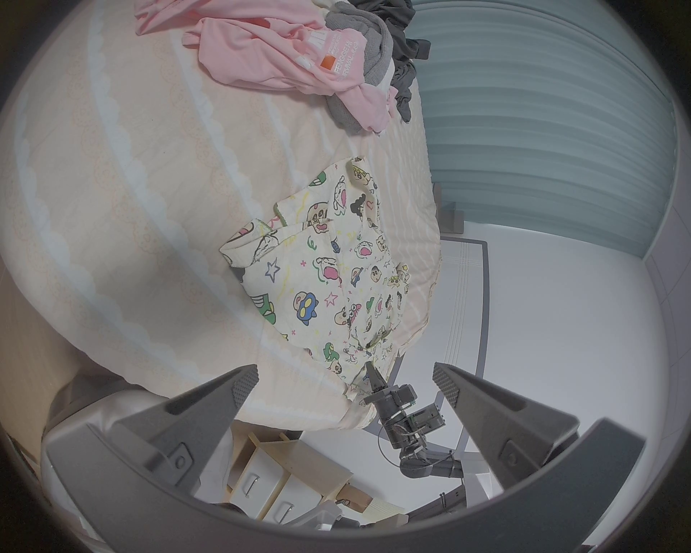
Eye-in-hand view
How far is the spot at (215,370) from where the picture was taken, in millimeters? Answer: approximately 151 mm
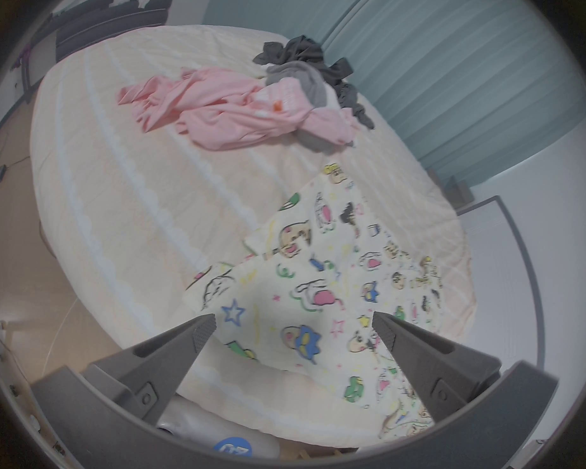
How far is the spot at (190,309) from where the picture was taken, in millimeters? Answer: approximately 132 mm
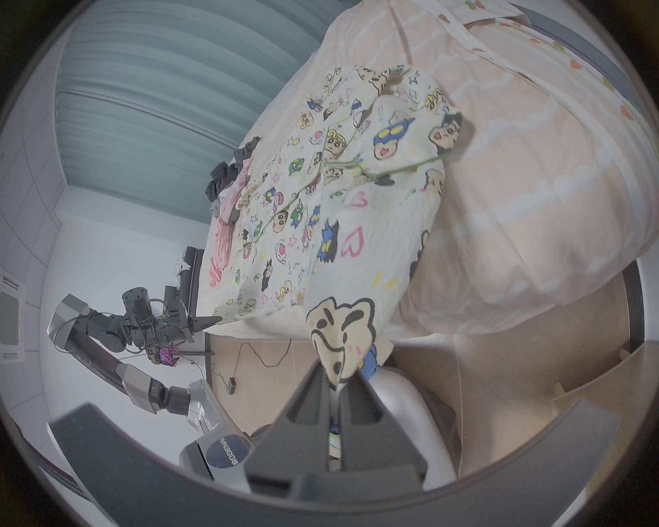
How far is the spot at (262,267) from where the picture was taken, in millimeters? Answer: approximately 369 mm
